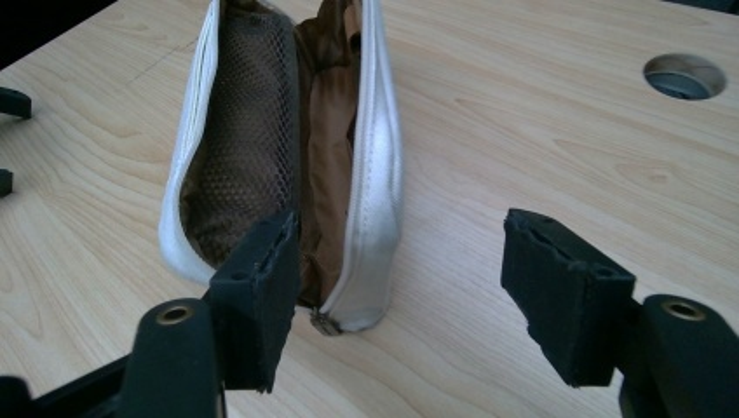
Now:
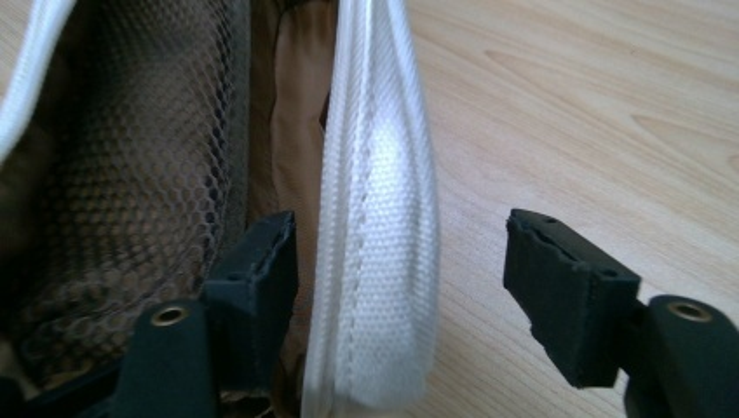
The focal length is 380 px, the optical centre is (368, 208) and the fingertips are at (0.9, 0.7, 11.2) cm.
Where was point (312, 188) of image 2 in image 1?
[336, 188]
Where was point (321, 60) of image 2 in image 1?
[340, 106]
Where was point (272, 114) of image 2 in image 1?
[308, 140]
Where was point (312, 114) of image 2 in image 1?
[335, 142]
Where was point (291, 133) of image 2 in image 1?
[321, 154]
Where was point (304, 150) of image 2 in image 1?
[329, 166]
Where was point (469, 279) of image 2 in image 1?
[442, 245]
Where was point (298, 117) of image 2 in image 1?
[325, 144]
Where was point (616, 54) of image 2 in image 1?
[545, 100]
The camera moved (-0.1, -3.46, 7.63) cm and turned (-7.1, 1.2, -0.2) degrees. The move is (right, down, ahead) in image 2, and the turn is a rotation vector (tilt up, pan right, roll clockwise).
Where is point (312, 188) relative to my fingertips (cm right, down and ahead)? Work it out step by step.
In image 1: (336, 188)
Lens distortion: small
Corrected for the turn = (336, 188) rotated by (7.1, -1.2, 0.2) degrees = (328, 140)
Disparity in y = 140 - 188 = -48 px
Pixels from centre = 140 - 208 = -68 px
Depth = (focal length * move down - pixels from centre * move ahead) / disparity = (380 * (-3.46) - (-68) * 7.63) / (-48) = (-1314.8 - (-518.84)) / (-48) = -795.96 / (-48) = 16.6 cm
Right of the camera = (x - centre x) * depth / focal length = (312 - 368) * 16.6 / 380 = -2.4 cm
Down from the camera = (y - centre y) * depth / focal length = (188 - 208) * 16.6 / 380 = -0.9 cm
Offset = (right, down, depth) - fingertips = (-2.4, -0.9, 16.6) - (0.9, 0.7, 11.2) = (-3.3, -1.6, 5.4) cm
Between the fingers? no
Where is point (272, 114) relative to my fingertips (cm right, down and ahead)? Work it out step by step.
In image 1: (308, 140)
Lens distortion: small
Corrected for the turn = (308, 140) rotated by (7.1, -1.2, 0.2) degrees = (298, 89)
Disparity in x = 298 - 272 = 26 px
Pixels from centre = 298 - 368 = -70 px
Depth = (focal length * move right - pixels from centre * move ahead) / disparity = (380 * (-0.1) - (-70) * 7.63) / 26 = (-38 - (-534.1)) / 26 = 496.1 / 26 = 19.1 cm
Right of the camera = (x - centre x) * depth / focal length = (272 - 368) * 19.1 / 380 = -4.8 cm
Down from the camera = (y - centre y) * depth / focal length = (114 - 208) * 19.1 / 380 = -4.7 cm
Offset = (right, down, depth) - fingertips = (-4.8, -4.7, 19.1) - (0.9, 0.7, 11.2) = (-5.7, -5.4, 7.9) cm
Between the fingers? no
